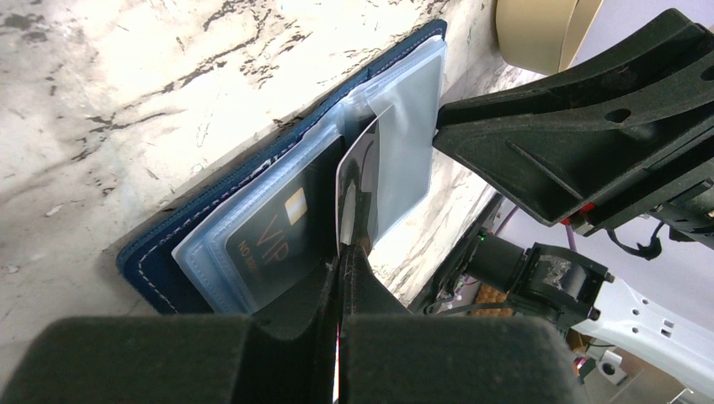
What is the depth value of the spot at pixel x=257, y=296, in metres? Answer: I'd say 0.121m.
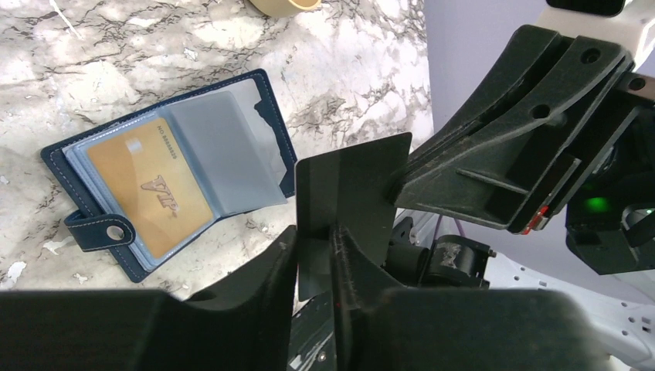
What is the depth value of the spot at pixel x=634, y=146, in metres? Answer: I'd say 0.216m.
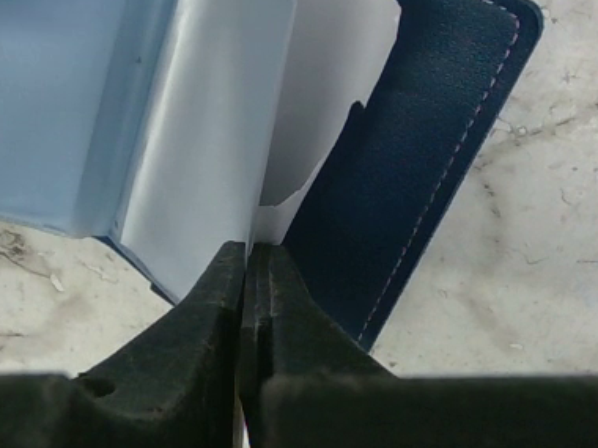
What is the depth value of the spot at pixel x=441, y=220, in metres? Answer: I'd say 0.171m.
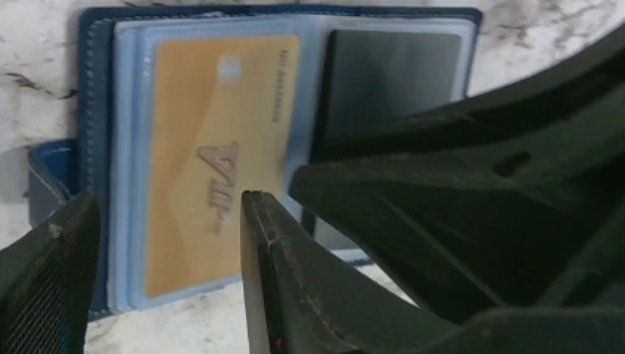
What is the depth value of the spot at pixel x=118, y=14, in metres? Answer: I'd say 0.176m.
